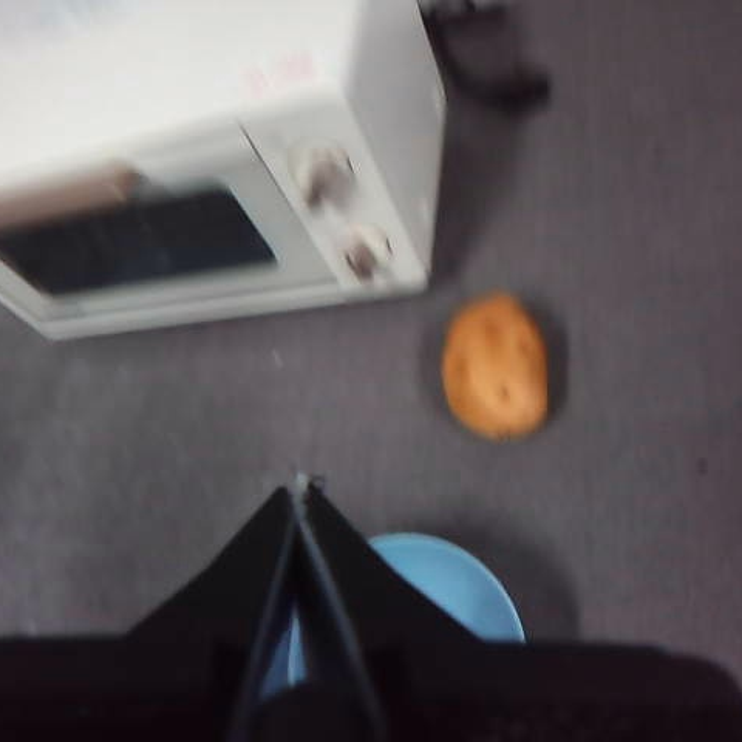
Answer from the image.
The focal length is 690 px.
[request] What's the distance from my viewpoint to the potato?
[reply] 40.8 centimeters.
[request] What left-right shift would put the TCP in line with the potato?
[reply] Right by 11.5 centimeters.
